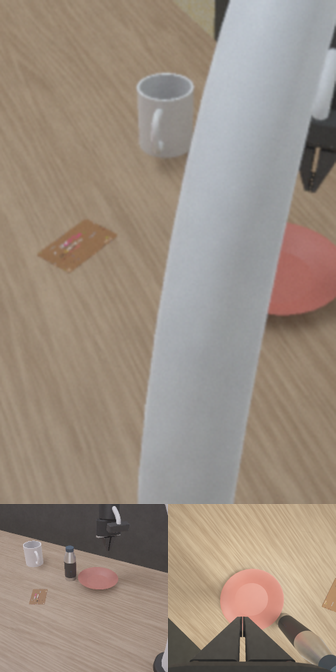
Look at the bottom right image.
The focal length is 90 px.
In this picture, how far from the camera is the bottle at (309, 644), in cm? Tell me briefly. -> It's roughly 14.5 cm from the lens.
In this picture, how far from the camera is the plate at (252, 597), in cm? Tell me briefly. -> It's roughly 22.5 cm from the lens.
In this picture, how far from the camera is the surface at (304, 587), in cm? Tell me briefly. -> It's roughly 24.7 cm from the lens.
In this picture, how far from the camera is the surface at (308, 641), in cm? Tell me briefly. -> It's roughly 14.9 cm from the lens.
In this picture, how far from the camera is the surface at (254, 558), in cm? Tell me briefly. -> It's roughly 21.8 cm from the lens.
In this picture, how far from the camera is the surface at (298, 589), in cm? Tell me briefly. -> It's roughly 24.5 cm from the lens.
